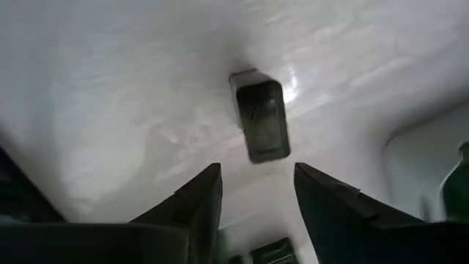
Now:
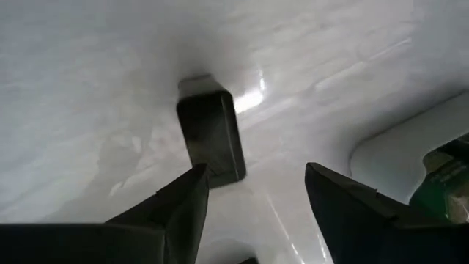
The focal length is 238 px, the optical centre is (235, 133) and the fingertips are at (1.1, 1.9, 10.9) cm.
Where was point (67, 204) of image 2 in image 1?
[121, 185]
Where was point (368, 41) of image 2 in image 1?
[405, 39]
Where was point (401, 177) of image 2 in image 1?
[435, 164]
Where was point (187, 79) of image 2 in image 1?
[236, 74]
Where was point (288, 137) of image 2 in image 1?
[326, 125]
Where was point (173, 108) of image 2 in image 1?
[226, 96]
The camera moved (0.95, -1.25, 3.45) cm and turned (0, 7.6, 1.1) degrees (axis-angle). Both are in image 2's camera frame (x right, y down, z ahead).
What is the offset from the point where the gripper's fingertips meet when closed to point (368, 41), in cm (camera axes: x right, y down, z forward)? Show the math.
Same point in image 1: (405, 39)
Lens distortion: small
Corrected for the turn = (405, 39) rotated by (0, -7.6, -1.1) degrees = (360, 44)
Disparity in x = 360 − 368 = -8 px, too small to triangulate
Estimated depth ≈ 22.4 cm
Right of the camera ≈ 12.7 cm
Down from the camera ≈ -8.7 cm
From the fingertips = (right, down, depth) − fingertips = (12.7, -8.7, 22.4) − (1.1, 1.9, 10.9) = (11.6, -10.6, 11.5) cm
Would the fingertips close on that exact spot? no
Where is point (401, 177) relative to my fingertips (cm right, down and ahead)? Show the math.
Same point in image 1: (435, 164)
Lens distortion: small
Corrected for the turn = (435, 164) rotated by (0, -7.6, -1.1) degrees = (387, 158)
Disparity in y = 158 − 177 = -19 px
Pixels from centre = 158 − 133 = 25 px
Depth = (focal length × move down − pixels from centre × move ahead) ÷ disparity = (238 × (-1.25) − 25 × 3.45) ÷ (-19) = (-297.5 − 86.25) ÷ (-19) = -383.75 ÷ (-19) = 20.2 cm
Right of the camera ≈ 14.3 cm
Down from the camera ≈ 3.8 cm
From the fingertips = (right, down, depth) − fingertips = (14.3, 3.8, 20.2) − (1.1, 1.9, 10.9) = (13.2, 1.9, 9.3) cm
Would the fingertips close on that exact spot? no
